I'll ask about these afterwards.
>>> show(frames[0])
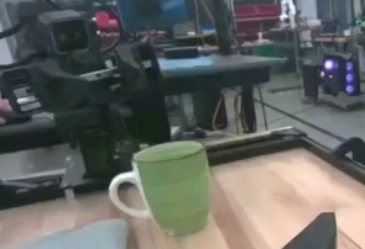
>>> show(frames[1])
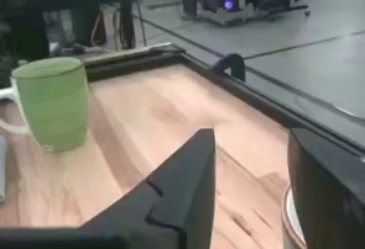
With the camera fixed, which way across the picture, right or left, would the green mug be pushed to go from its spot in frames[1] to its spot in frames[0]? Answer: Right.
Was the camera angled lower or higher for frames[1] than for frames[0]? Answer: Lower.
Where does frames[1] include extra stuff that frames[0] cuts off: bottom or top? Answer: Bottom.
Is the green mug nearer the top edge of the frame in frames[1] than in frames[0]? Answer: Yes.
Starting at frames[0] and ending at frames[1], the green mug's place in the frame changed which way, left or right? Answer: Left.
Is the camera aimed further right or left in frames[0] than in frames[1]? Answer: Left.
